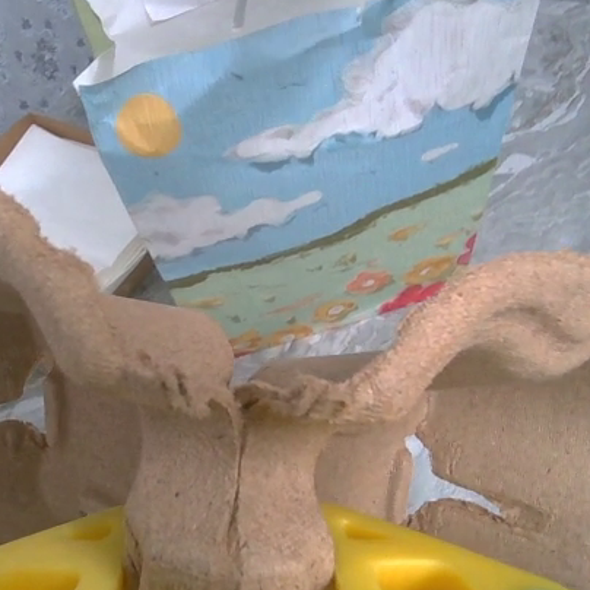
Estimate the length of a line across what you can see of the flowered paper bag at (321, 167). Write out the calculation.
Actual size ≈ 20.6 cm
Edge pixels: (121, 195), (500, 142)
Apparent size = √((500 − 121)² + (195 − 142)²) = 383 px
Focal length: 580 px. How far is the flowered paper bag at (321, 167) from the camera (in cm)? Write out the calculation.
Distance = focal length × actual size ÷ apparent size = 580 × 20.6 ÷ 383 = 31.2 cm
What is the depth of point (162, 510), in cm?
6.2
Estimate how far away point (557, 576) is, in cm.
11.5
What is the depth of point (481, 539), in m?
0.122
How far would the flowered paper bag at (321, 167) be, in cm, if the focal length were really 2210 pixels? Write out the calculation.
Distance = focal length × actual size ÷ apparent size = 2210 × 20.6 ÷ 383 = 118.9 cm
